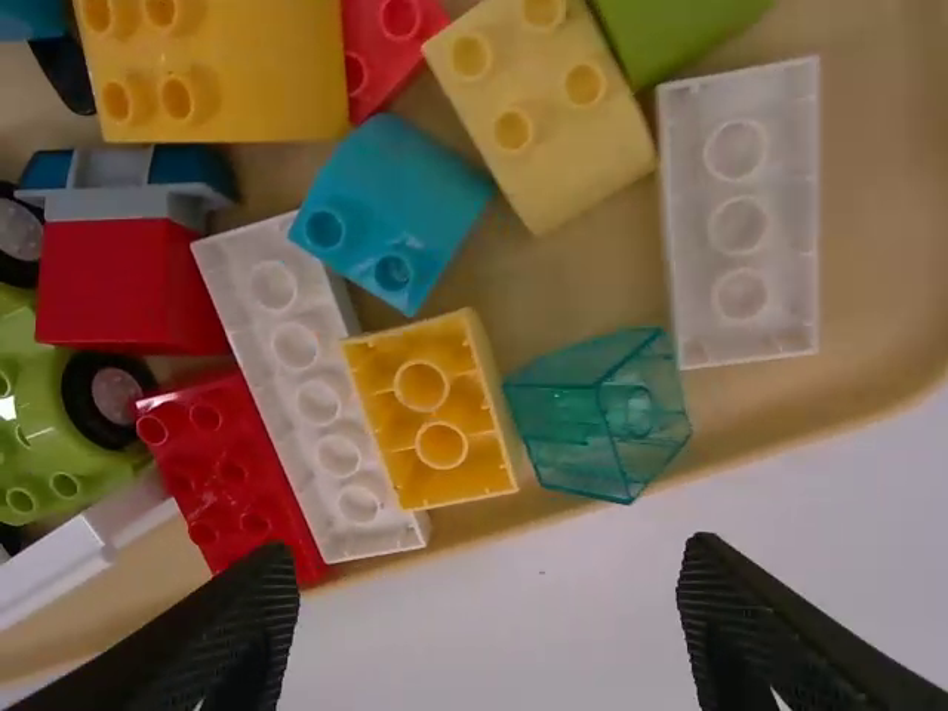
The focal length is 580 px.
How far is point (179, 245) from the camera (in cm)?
13.9
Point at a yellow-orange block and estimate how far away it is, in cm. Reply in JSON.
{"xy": [425, 378], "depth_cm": 14.0}
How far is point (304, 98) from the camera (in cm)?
11.8
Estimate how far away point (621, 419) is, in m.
0.14
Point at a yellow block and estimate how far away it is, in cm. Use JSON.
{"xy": [185, 70], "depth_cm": 11.3}
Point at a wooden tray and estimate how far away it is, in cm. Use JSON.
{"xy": [587, 280], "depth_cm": 14.9}
